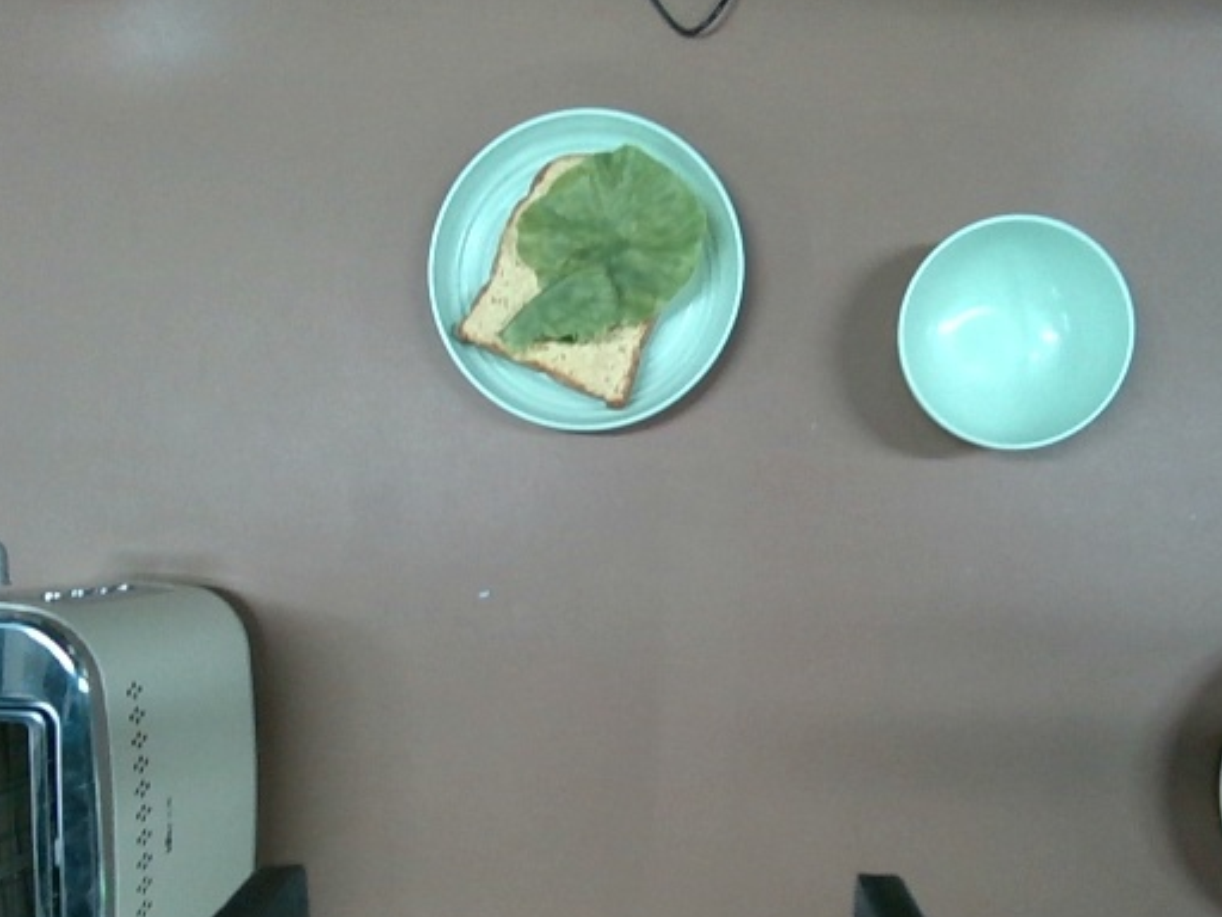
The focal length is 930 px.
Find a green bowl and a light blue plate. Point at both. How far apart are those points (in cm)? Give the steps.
Green bowl: at (1017, 323), depth ≈ 57.4 cm
Light blue plate: at (693, 330), depth ≈ 59.2 cm
Offset in the image plane ≈ 20.2 cm
Depth offset = 59.2 - 57.4 = 1.8 cm
Straight-line distance = √(offset in the image plane² + depth offset²) = √(20.2² + 1.8²) = 20.3 cm
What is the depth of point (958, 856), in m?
0.607
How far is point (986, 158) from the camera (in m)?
0.582
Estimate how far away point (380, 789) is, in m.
0.633
